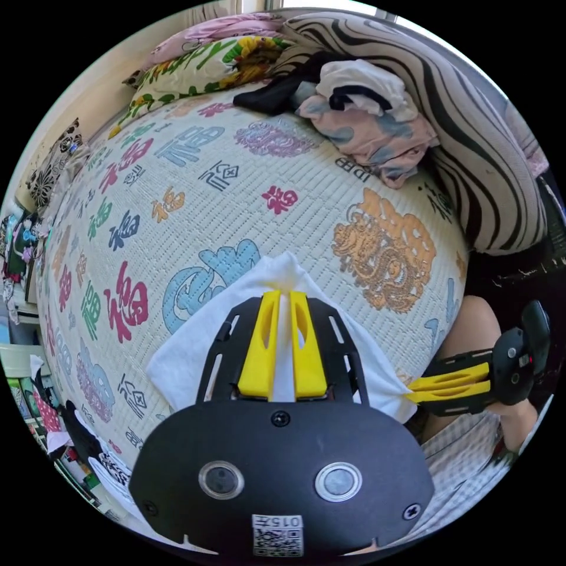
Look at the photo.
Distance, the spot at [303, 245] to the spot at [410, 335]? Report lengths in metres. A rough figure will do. It comes to 0.20 metres.
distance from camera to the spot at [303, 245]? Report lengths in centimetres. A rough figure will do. Somewhere near 21 centimetres.
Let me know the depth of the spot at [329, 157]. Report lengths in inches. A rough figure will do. Its depth is about 9 inches.
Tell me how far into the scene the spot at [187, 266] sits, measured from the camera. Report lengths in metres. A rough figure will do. 0.20 metres from the camera.
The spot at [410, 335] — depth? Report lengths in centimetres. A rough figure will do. Looks like 19 centimetres.
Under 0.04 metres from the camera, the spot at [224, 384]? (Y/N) N
